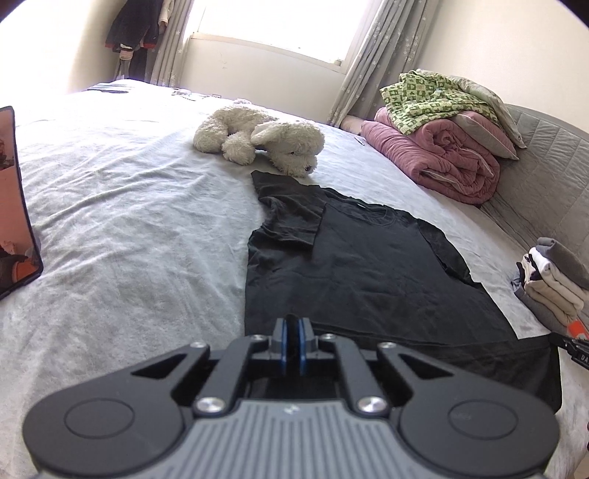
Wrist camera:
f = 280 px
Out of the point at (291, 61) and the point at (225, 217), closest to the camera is the point at (225, 217).
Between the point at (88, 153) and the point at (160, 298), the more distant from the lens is the point at (88, 153).
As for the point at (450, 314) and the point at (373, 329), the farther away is the point at (450, 314).
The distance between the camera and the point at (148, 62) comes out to 166 cm.
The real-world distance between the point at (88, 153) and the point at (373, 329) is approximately 53 cm.
